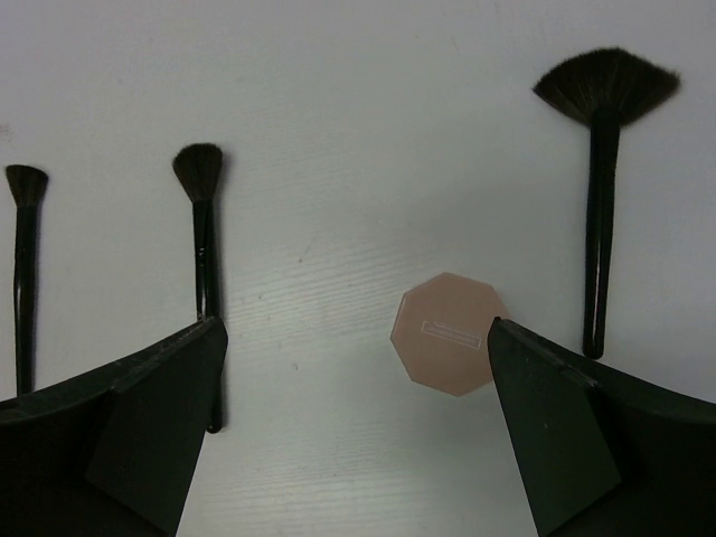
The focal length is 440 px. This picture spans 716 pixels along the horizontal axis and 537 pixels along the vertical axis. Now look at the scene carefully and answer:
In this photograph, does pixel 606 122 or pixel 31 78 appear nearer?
pixel 606 122

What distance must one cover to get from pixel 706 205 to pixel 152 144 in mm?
362

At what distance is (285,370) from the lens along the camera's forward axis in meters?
0.278

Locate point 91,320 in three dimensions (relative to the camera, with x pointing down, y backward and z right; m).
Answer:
(0.037, -0.306, -0.184)

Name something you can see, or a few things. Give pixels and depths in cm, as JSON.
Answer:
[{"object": "pink compact", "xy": [448, 332], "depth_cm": 23.8}, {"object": "black fan brush", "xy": [601, 201], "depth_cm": 25.5}]

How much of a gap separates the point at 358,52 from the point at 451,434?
0.258m

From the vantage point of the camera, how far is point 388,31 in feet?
0.997

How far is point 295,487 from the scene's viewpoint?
0.266 meters

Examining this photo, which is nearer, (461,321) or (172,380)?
(172,380)

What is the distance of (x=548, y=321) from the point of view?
0.845ft

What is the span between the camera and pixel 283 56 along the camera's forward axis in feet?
1.030

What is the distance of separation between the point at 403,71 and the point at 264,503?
29.3cm

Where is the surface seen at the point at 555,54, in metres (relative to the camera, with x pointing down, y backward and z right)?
(-0.137, -0.282, 0.130)

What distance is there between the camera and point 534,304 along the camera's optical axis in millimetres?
260

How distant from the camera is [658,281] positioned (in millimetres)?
251

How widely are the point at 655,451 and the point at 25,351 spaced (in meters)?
0.367

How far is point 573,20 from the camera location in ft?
0.930

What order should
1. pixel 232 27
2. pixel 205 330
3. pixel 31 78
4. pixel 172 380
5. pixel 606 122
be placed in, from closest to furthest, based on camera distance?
pixel 172 380
pixel 205 330
pixel 606 122
pixel 232 27
pixel 31 78
